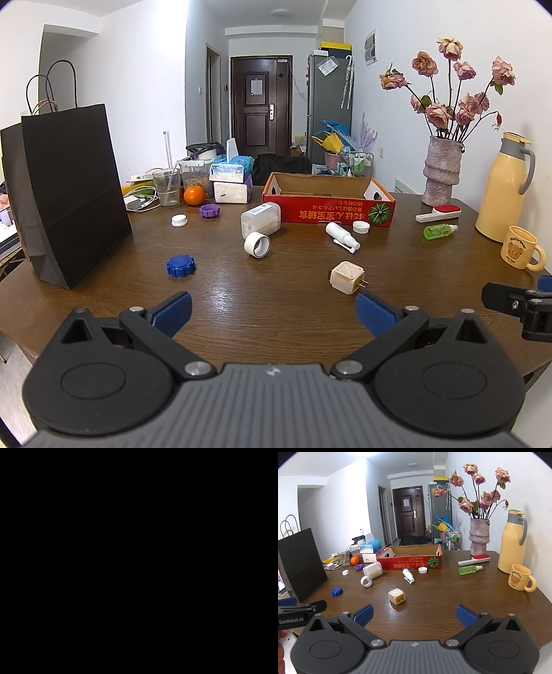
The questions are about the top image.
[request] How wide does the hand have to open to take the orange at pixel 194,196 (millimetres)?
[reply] 67 millimetres
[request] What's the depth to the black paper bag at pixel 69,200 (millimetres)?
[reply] 378 millimetres
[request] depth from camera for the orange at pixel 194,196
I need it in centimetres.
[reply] 73.7 centimetres
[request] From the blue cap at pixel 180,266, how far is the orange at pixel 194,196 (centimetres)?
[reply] 34.5 centimetres
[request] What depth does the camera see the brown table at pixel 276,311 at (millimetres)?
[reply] 374 millimetres
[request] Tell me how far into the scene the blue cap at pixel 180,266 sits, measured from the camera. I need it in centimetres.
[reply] 44.2 centimetres
